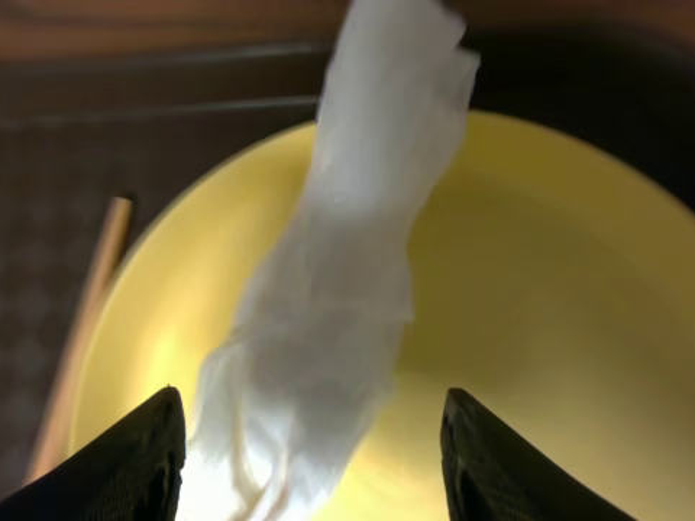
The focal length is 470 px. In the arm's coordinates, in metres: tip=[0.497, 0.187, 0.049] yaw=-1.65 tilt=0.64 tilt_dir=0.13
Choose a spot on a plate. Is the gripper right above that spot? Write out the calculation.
Plate: pixel (592, 310)
Spot straight below the gripper: (324, 413)
Gap right in the picture: about 0.072 m
Gap up in the picture: about 0.027 m
Picture right, in the arm's axes = (cos(yaw), sin(yaw)) = (cos(-1.65), sin(-1.65)) = (-0.079, -0.997)
Picture up, in the arm's axes = (-sin(yaw), cos(yaw)) = (0.997, -0.079)
Move = gap right * picture right + gap up * picture up = 0.072 * (-0.079, -0.997) + 0.027 * (0.997, -0.079) = (0.021, -0.074) m
Target = tip + move = (0.497, 0.187) + (0.021, -0.074) = (0.518, 0.113) m
Length of the move = sqrt(0.021^2 + (-0.074)^2) = 0.077 m
Lined up (within 0.02 m)? 0.077 >= 0.02, so no
